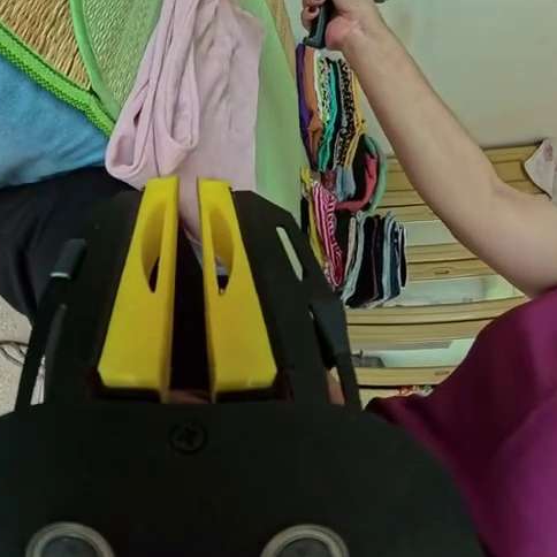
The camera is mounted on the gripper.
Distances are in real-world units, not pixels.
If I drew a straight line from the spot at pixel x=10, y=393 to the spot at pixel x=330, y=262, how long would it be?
About 1.17 metres

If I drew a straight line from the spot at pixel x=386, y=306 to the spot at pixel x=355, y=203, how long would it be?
About 0.87 metres

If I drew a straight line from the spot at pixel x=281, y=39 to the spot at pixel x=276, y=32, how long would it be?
About 0.07 metres

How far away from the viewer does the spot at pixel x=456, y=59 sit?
About 1.51 metres

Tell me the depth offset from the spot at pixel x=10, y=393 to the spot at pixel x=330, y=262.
About 0.54 metres

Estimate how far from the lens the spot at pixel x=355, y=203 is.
About 2.13 metres

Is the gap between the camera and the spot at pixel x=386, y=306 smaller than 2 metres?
No

